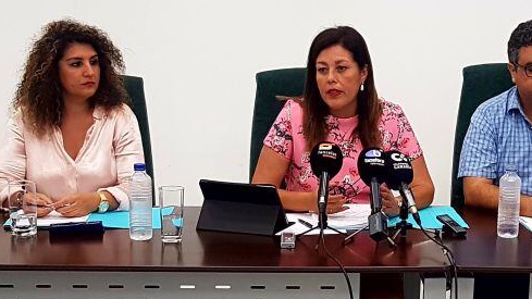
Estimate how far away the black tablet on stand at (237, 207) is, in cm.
238.1
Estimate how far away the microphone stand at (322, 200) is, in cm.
224.6
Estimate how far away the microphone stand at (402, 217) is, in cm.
227.9
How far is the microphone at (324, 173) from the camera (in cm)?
222.5
